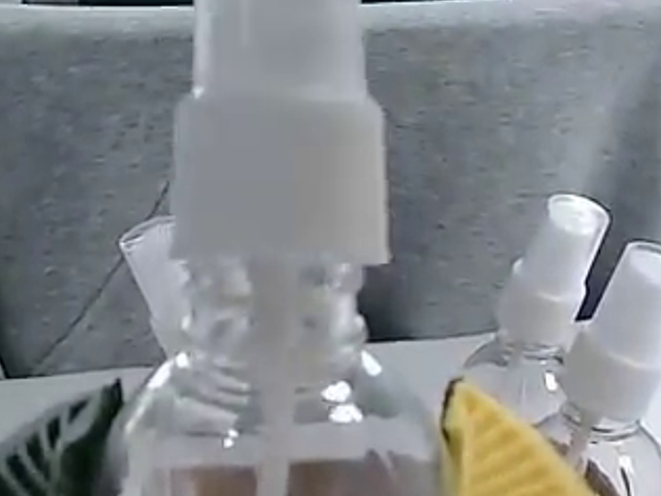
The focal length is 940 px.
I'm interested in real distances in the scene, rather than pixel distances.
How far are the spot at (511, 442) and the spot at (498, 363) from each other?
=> 0.182 m
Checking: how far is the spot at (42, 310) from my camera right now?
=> 0.453 m
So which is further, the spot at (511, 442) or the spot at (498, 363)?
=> the spot at (498, 363)
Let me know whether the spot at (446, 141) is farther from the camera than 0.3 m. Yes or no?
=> yes
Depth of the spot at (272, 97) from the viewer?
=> 0.095 m
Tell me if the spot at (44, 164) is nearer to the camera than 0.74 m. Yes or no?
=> yes
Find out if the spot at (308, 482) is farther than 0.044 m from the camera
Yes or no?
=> yes
